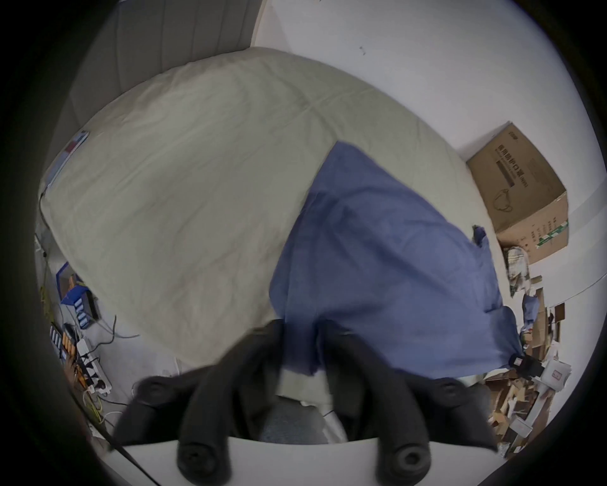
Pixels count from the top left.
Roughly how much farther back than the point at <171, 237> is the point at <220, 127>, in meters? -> 0.073
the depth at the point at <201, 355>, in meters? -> 0.119
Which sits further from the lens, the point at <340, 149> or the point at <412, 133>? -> point at <412, 133>
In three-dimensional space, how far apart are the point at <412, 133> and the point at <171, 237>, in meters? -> 0.721
